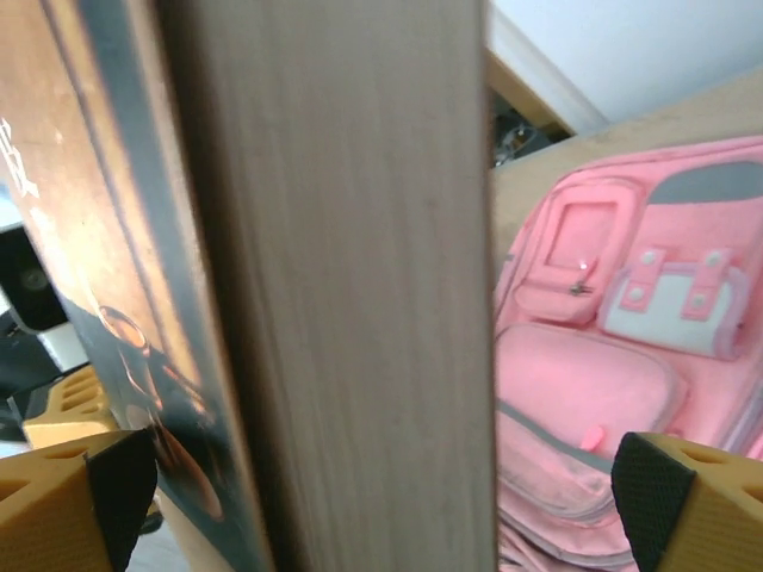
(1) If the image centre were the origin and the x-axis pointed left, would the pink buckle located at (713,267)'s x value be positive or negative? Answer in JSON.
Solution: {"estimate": "negative"}
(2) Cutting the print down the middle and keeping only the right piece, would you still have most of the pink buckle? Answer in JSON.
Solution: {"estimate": "yes"}
